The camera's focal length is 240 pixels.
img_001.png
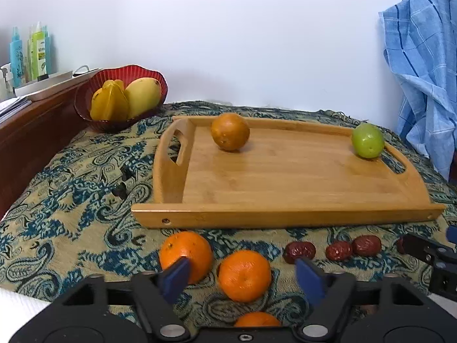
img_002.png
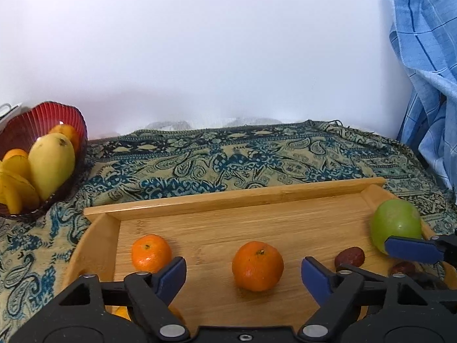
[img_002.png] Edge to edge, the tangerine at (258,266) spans 42 mm.
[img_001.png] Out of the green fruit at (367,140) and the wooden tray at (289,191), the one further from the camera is the green fruit.
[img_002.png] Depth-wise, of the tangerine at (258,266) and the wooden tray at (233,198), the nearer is the tangerine.
